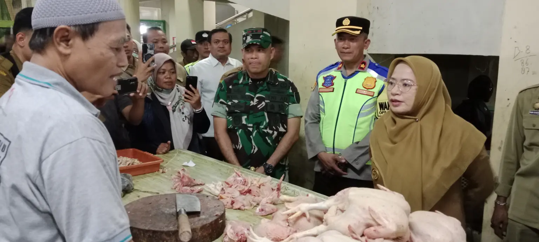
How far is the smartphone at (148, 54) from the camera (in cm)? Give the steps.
Edges: (144, 43), (144, 62)
Physical span parallel to the image plane ≈ 11.6 cm
Span in pixels = 62 - 43 = 19 px
Focal length ≈ 350 px
Depth = focal length · physical span / span in pixels = 350 · 11.6 / 19 = 213.7 cm
